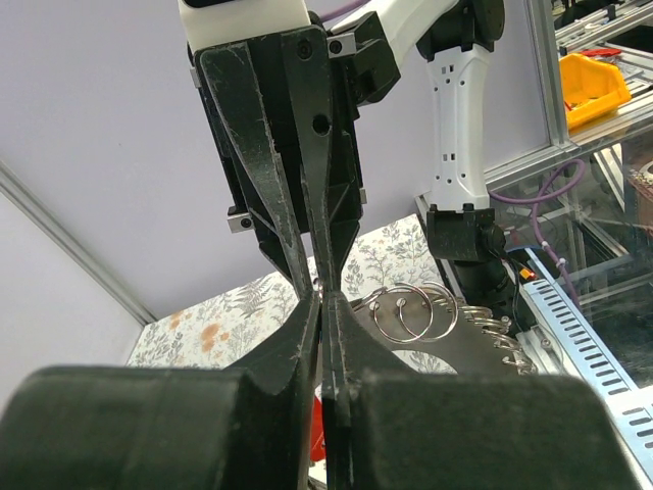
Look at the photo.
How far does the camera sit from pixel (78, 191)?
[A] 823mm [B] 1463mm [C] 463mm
A
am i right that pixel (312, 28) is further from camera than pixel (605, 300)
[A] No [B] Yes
A
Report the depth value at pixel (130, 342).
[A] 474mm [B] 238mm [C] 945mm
C
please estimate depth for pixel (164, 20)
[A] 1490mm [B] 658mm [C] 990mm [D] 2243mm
B
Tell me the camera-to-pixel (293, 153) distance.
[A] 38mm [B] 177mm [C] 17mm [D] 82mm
B
